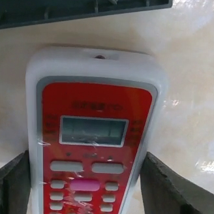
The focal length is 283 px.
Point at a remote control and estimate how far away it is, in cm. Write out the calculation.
Pixel: (94, 141)
Edge pixels: (29, 144), (145, 151)
Span in the image = sqrt((145 - 29)^2 + (151 - 144)^2) = 116 px
True span ≈ 5.1 cm
Depth = focal length * true span / span in the image = 283 * 5.1 / 116 = 12.4 cm
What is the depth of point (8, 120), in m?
0.134
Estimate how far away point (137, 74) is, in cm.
10.3
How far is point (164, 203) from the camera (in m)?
0.098
